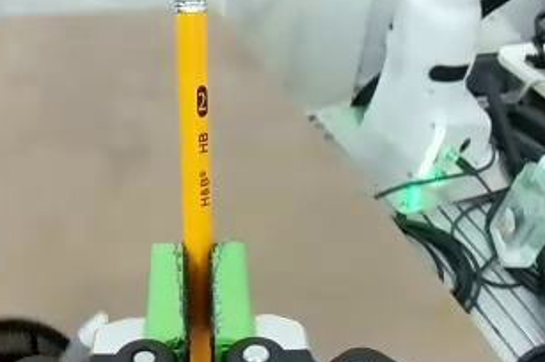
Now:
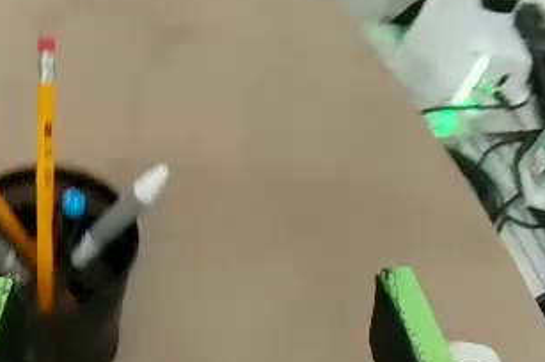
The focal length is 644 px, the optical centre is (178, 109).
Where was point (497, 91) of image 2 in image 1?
[460, 157]
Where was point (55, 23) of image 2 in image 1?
[8, 155]
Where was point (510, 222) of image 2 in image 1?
[487, 286]
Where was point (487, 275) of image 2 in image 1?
[454, 348]
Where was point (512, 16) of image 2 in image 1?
[463, 83]
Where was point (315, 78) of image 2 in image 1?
[267, 179]
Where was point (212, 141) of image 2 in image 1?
hidden
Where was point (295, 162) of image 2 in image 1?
[252, 266]
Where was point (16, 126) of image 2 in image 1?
out of view
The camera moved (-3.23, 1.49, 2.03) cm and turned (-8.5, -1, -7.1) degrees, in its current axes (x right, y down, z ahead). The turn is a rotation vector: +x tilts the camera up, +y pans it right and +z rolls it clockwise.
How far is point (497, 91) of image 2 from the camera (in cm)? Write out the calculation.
Match in image 1: (460, 157)
Lens distortion: too large to triangulate
Depth by eye ≈ 78.7 cm
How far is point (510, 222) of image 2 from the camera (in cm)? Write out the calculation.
Match in image 1: (487, 286)
Lens distortion: too large to triangulate
Depth by eye ≈ 66.1 cm
